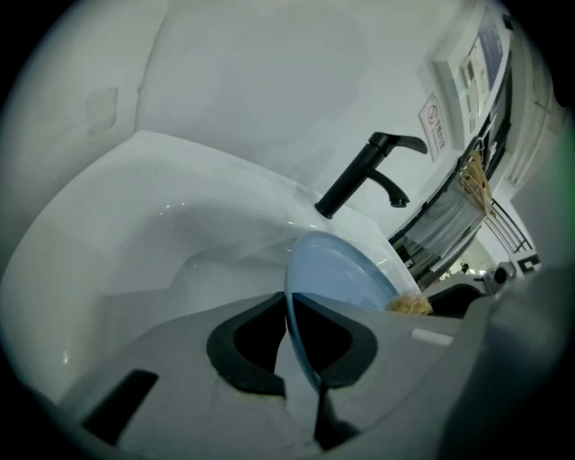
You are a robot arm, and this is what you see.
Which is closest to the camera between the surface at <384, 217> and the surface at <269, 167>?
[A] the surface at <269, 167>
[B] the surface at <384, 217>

A

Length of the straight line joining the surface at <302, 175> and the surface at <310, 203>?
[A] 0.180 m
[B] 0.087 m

B

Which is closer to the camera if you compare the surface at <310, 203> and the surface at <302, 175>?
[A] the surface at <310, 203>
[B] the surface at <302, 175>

A

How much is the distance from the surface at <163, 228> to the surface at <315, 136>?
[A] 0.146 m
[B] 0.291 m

B

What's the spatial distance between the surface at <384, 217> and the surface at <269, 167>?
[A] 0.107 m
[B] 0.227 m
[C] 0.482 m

C

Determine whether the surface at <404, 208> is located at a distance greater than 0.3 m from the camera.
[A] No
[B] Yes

B

